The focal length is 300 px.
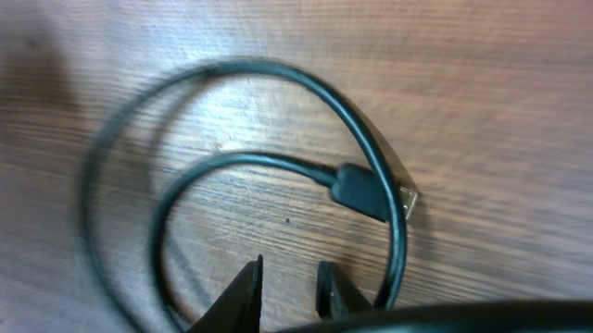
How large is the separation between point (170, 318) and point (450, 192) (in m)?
0.132

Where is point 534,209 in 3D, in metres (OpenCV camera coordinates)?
(0.078, 0.014, 0.097)

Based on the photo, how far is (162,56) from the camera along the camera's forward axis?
0.445 feet

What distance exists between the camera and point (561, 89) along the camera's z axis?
9.4 centimetres

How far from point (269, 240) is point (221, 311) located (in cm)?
6.1

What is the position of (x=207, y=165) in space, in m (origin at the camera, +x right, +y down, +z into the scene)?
(-0.038, 0.000, 0.130)

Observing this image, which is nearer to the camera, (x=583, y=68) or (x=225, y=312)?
(x=225, y=312)

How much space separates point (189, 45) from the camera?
131mm

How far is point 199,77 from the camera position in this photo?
0.428 feet

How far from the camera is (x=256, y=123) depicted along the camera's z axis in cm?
12.3

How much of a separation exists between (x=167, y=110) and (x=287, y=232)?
0.252 feet

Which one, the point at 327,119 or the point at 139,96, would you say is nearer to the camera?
the point at 327,119

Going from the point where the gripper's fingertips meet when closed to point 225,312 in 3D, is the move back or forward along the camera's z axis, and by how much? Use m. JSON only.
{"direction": "back", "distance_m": 0.033}

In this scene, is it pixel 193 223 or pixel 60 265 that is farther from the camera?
pixel 60 265

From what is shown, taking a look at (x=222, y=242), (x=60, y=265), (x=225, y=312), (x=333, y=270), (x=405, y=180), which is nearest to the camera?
(x=225, y=312)

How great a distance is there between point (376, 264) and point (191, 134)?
9.4 cm

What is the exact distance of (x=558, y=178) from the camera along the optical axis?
0.095 metres

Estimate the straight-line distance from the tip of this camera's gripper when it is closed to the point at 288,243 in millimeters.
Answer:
26

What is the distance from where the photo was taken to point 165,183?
5.39 inches

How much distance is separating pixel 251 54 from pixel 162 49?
0.146 ft

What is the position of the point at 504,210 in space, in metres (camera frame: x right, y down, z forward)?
(0.070, 0.015, 0.099)

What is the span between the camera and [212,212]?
13.0 cm

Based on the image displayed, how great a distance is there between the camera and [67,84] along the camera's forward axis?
15.3 cm

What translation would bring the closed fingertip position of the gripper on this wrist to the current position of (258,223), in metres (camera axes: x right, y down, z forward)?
(-0.014, -0.011, 0.030)

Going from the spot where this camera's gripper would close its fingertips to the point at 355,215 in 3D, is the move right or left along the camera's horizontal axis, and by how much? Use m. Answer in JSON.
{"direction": "right", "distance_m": 0.023}

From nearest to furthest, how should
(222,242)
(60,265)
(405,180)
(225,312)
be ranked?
(225,312) < (405,180) < (222,242) < (60,265)

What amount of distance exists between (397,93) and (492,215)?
0.172 ft
